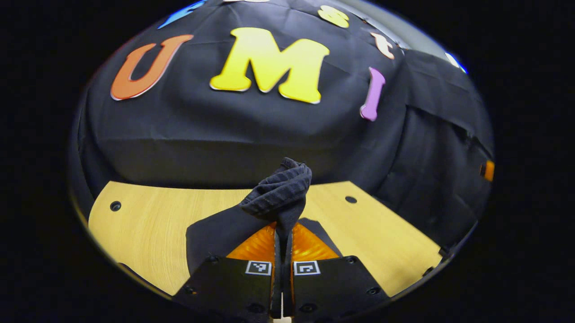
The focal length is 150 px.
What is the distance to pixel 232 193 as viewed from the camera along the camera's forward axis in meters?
0.440

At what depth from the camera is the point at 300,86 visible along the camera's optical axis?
381mm

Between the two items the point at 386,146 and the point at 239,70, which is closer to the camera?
the point at 239,70

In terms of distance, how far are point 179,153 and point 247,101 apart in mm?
263

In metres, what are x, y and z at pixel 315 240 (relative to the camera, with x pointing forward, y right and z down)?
(0.098, 0.022, 0.068)

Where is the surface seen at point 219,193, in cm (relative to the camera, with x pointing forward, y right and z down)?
(42.0, -21.9, 10.6)

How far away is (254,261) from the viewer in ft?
0.211

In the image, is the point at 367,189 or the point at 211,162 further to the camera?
the point at 367,189

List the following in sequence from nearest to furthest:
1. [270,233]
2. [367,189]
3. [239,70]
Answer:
[270,233] → [239,70] → [367,189]

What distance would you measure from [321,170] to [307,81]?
38.6 cm

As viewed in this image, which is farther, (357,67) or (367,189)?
(367,189)

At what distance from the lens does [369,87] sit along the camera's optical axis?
1.531 feet

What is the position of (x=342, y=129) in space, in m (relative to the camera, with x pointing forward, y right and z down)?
(0.511, 0.214, -0.153)

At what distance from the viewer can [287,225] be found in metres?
0.113

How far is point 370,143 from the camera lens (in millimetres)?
592

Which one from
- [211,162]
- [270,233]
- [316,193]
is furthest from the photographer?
[316,193]

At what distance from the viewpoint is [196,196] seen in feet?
1.215

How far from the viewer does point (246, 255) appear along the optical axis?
3.03 inches

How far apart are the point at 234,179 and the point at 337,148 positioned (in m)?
0.406

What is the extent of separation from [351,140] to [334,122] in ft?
0.451

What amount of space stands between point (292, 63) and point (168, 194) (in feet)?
1.974

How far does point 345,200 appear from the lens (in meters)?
0.488

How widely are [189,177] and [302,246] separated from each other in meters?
0.437
